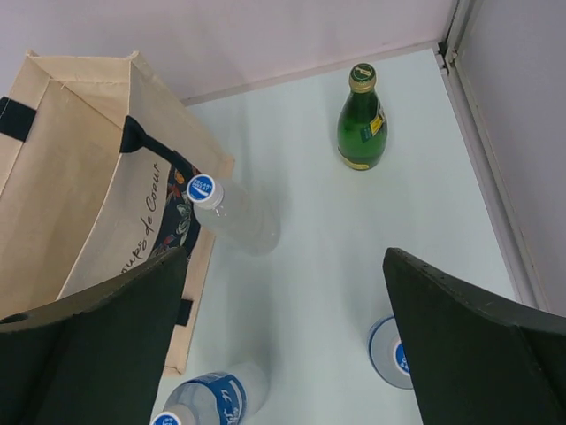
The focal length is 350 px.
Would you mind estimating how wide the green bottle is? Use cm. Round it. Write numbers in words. five centimetres
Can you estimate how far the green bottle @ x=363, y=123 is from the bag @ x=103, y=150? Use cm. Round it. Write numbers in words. thirty-five centimetres
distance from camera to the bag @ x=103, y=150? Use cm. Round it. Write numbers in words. forty-seven centimetres
